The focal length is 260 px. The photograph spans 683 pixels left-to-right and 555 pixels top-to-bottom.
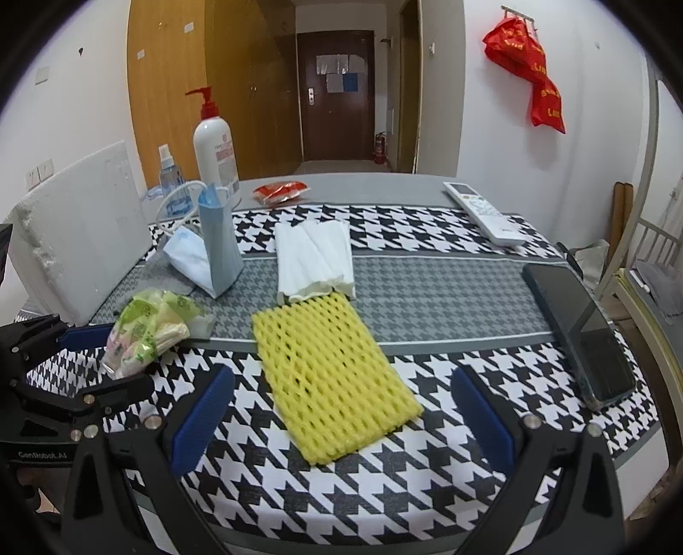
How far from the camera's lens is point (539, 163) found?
3.289 ft

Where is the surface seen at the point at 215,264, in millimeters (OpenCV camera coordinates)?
(-97, -20, 185)

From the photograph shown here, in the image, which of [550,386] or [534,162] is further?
[534,162]

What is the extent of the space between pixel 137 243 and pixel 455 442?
395mm

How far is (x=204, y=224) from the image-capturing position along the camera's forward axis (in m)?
0.160

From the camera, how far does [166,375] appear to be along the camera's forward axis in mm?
151

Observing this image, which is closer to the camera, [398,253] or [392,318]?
[392,318]

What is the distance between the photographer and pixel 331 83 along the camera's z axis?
9.029 feet

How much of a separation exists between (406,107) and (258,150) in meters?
1.527

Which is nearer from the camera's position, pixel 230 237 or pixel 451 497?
pixel 451 497

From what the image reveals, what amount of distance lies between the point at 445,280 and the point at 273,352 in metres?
0.159

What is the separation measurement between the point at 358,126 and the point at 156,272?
12.385 ft

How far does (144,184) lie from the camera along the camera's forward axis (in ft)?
4.069

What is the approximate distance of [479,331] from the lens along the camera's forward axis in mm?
177

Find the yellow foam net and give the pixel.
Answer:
[328, 370]

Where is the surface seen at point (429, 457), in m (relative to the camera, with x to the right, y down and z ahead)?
(0.046, 0.088, 0.113)

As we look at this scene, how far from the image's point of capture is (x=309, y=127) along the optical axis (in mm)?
3194

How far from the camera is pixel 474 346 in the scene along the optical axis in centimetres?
16.6
